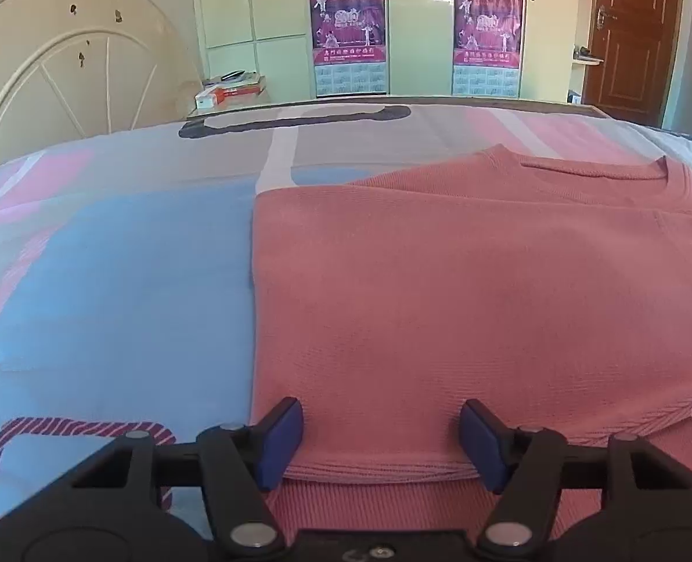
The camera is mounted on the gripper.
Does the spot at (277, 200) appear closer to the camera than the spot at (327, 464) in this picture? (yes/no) no
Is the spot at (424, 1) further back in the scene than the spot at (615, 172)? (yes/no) yes
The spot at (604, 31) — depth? The distance from the camera to the spot at (604, 31) is 232.9 cm.
